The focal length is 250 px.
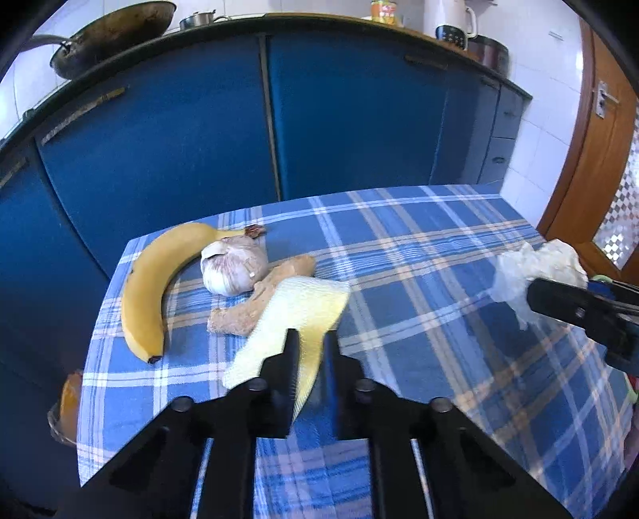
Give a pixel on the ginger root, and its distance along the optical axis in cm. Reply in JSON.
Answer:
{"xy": [240, 319], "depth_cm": 15.7}

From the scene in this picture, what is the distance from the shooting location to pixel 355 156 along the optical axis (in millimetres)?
468

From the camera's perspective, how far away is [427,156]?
1.875 feet

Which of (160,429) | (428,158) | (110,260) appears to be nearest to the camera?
(160,429)

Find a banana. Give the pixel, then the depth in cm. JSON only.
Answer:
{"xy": [152, 284], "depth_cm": 17.2}

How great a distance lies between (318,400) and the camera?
5.27 inches

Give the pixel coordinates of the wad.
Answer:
(531,266)

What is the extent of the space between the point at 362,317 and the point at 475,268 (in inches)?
4.94

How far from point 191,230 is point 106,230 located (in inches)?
9.88

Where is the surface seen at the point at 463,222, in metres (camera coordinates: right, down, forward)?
(0.173, -0.058, 0.245)

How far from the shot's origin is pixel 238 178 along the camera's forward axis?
383 millimetres

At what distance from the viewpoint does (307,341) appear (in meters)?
0.122

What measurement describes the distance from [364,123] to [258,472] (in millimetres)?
533

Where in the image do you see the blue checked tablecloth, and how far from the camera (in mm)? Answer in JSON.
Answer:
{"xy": [419, 248], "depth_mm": 216}

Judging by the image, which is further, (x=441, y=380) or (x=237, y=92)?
(x=237, y=92)

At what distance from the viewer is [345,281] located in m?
0.194

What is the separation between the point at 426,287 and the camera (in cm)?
18.6

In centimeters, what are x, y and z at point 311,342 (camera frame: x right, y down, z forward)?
(-0.1, 3.5, 12.2)

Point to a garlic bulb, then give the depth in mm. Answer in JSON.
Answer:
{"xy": [234, 266], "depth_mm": 172}

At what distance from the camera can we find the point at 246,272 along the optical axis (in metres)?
0.174

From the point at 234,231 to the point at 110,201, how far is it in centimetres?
25.7

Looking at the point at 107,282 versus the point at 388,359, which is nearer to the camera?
the point at 388,359
